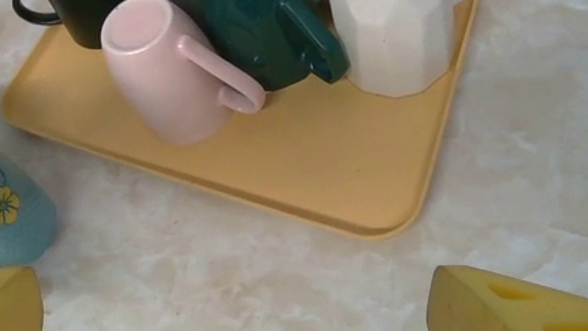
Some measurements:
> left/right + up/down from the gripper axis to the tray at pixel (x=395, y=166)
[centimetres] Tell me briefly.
It's 11.1 centimeters right and 13.2 centimeters down.
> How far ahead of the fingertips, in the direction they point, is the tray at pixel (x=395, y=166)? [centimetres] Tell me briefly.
Still 23.4 centimeters.
